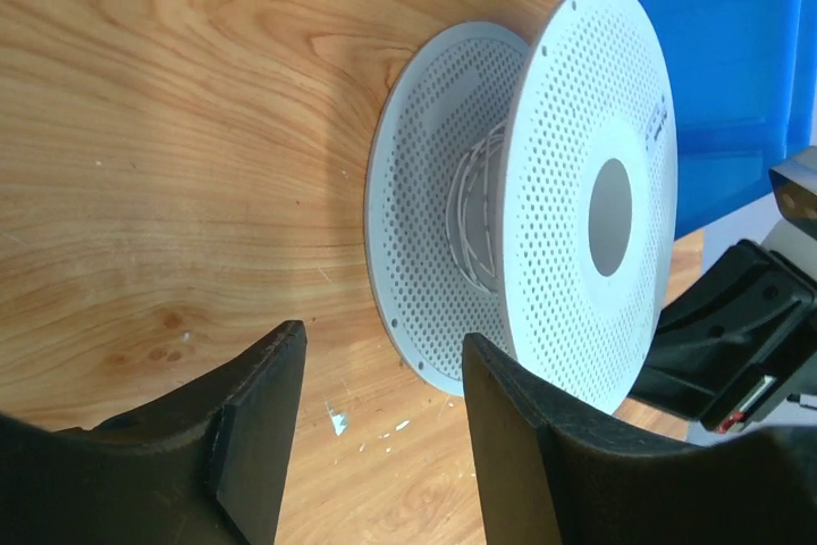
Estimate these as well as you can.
<question>Check whether the bright blue plastic bin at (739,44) lies right of the TCP.</question>
<answer>yes</answer>
<question>The gripper must shift which way to line up with the white perforated plastic spool at (448,102), left or right?</question>
<answer>Right, I think.</answer>
<question>What is the remaining forward travel for the fingers to reach the white perforated plastic spool at (448,102) in centimeters?</question>
<answer>About 13.4 centimetres along the axis.</answer>
<question>how far do I still have to push forward to be even with the bright blue plastic bin
Report lengths in centimeters.</question>
<answer>I'd say 21.8 centimetres.</answer>
